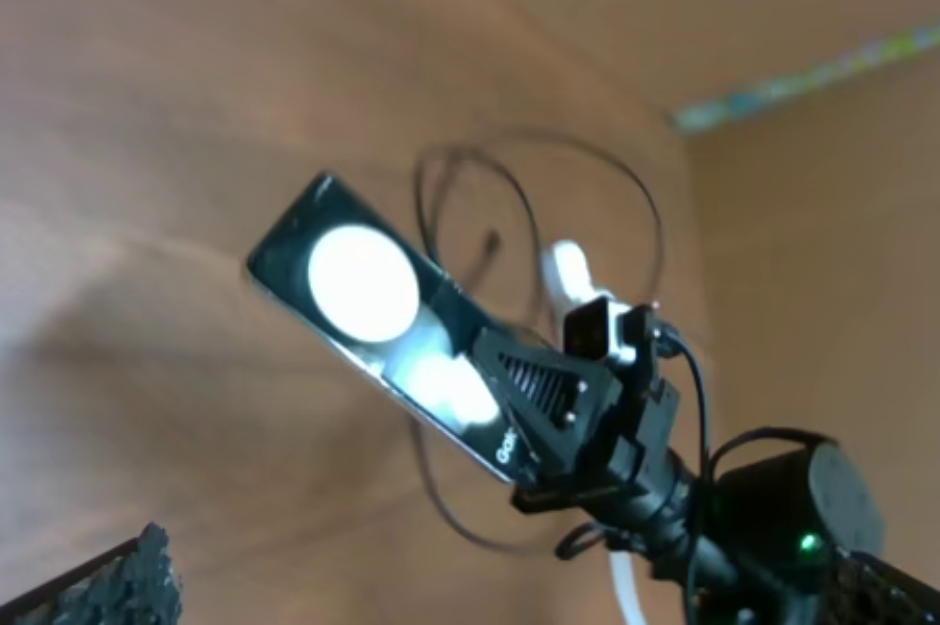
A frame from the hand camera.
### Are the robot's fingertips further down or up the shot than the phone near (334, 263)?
down

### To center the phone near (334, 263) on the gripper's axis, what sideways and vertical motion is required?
left: 3.0 inches and down: 1.2 inches

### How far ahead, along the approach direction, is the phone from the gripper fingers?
roughly 8.4 inches

